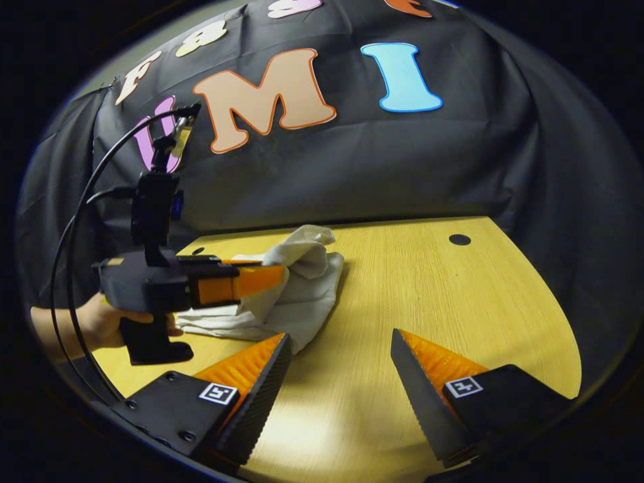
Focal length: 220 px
(1) Tell me how much more distant the spot at pixel 346,118 is than the trousers at 302,295. Use centimetres.
Solution: 12.0
(2) Tell me how much more distant the spot at pixel 384,166 is than the tabletop at 443,302. Use centimetres.
Solution: 20.7
(3) Tell me how much more distant the spot at pixel 245,162 is than the spot at pixel 459,294. Use centimetres.
Solution: 26.6
(4) What depth does the camera see the spot at pixel 337,188 at, in centimetres?
Solution: 56.2
(5) Checking: how far is the spot at pixel 484,197 from my camera right now, in centimetres?
Solution: 48.9
(6) Find the real distance, not the image one, between the spot at pixel 459,294 and the tabletop at 443,302. Use centimetres.
Solution: 3.7
(7) 100 cm: is the spot at pixel 284,198 farther than that from the camera? Yes or no?
Solution: no
(8) Quick check: how far is the trousers at 302,295 from the spot at pixel 384,166, in centimetres?
Solution: 40.9
